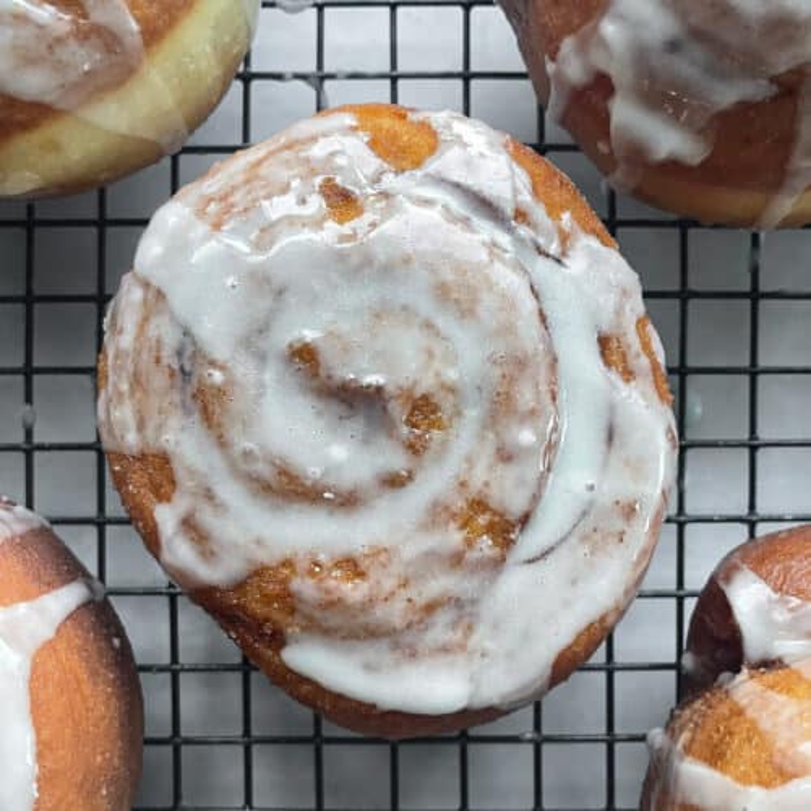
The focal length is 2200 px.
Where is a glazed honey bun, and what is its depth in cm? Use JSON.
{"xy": [391, 412], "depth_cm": 35.7}
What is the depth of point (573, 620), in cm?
36.5
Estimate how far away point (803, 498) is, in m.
0.430
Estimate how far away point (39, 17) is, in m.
0.365
